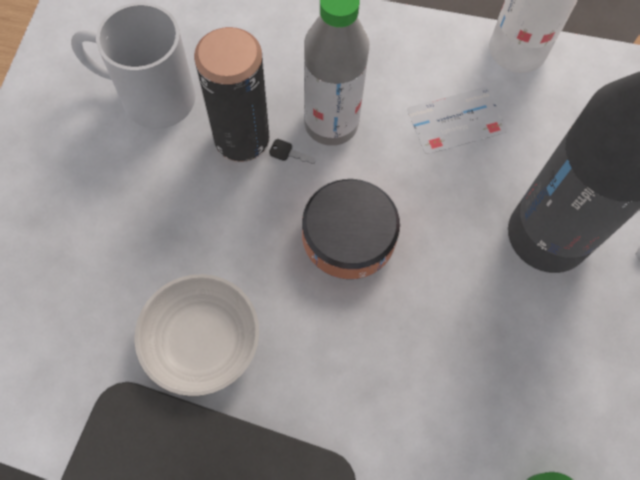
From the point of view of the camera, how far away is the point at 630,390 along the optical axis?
0.576 m

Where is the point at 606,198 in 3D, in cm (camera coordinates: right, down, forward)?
(19.8, -2.9, 47.5)

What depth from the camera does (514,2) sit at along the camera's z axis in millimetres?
624

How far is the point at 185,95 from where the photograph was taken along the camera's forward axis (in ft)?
2.102

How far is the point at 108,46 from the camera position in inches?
23.94

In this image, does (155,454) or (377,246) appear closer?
(155,454)

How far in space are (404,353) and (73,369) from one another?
27.7 centimetres

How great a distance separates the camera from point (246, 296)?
573mm

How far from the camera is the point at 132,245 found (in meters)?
0.614

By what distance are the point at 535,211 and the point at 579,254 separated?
0.056 meters

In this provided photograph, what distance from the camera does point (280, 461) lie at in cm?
53.9

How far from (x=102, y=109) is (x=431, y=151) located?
1.048ft

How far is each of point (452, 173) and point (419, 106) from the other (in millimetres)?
78

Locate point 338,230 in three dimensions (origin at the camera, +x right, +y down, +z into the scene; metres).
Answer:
(0.016, -0.008, 0.586)

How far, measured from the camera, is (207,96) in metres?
0.557

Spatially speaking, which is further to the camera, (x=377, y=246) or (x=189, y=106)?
(x=189, y=106)

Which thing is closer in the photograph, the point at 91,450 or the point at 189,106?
the point at 91,450
